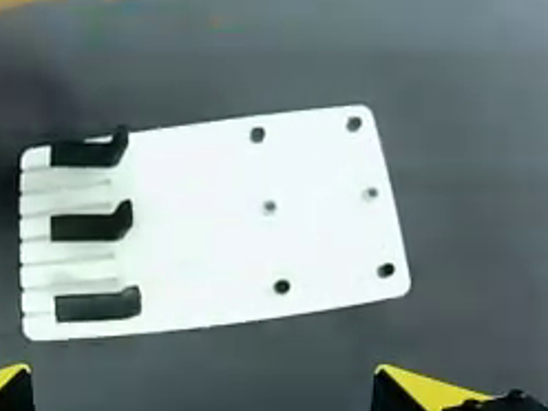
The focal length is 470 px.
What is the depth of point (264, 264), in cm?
34.3
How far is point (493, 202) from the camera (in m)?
0.354
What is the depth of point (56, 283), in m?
0.344
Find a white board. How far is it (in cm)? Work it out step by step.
Location: (261, 215)
Edge pixels: (193, 126), (219, 326)
Size in the image = √((219 - 193)² + (326 - 126)²) = 202 px
Actual size ≈ 15.8 cm
Distance from the camera = focal length · actual size / size in the image = 470 · 15.8 / 202 = 36.8 cm
